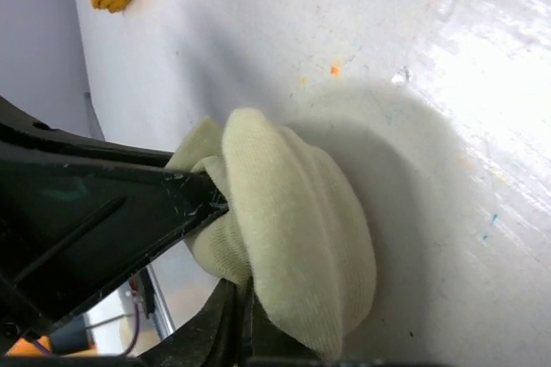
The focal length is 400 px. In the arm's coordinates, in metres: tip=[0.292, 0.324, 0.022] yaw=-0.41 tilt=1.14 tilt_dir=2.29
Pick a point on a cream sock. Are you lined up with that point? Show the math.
Cream sock: at (300, 229)
Spot straight below the gripper: (272, 277)
Gap right in the image: about 0.051 m
Gap up in the image: about 0.048 m
Image right, in the arm's axes = (cos(yaw), sin(yaw)) = (cos(-0.41), sin(-0.41)) = (0.917, -0.399)
Image up, in the arm's axes = (-sin(yaw), cos(yaw)) = (0.399, 0.917)
Move = gap right * image right + gap up * image up = 0.051 * (0.917, -0.399) + 0.048 * (0.399, 0.917) = (0.066, 0.024) m
Goal = tip + move = (0.292, 0.324) + (0.066, 0.024) = (0.358, 0.348) m
Distance to move = sqrt(0.066^2 + 0.024^2) = 0.070 m
Lined up (within 0.02 m)? 0.070 >= 0.02, so no
